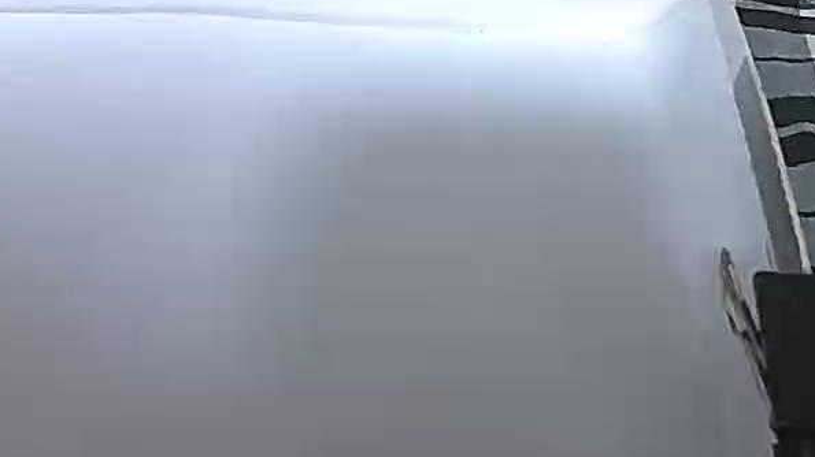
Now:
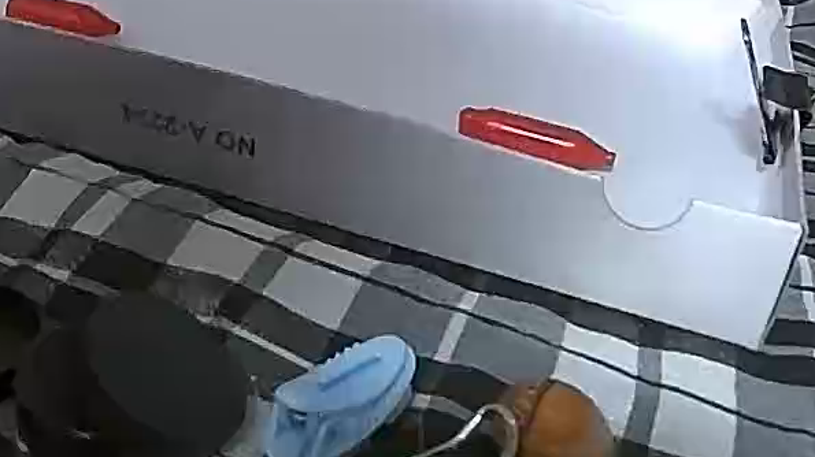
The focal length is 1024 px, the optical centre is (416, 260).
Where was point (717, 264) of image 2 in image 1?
out of view
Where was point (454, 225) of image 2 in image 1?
out of view
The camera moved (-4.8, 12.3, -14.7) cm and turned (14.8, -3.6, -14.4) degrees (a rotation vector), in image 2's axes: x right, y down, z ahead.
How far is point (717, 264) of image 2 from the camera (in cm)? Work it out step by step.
Same point in image 1: out of view, so can't triangulate
Depth ≈ 22.7 cm
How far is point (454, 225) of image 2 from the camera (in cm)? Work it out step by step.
Same point in image 1: out of view, so can't triangulate
Depth ≈ 24.0 cm
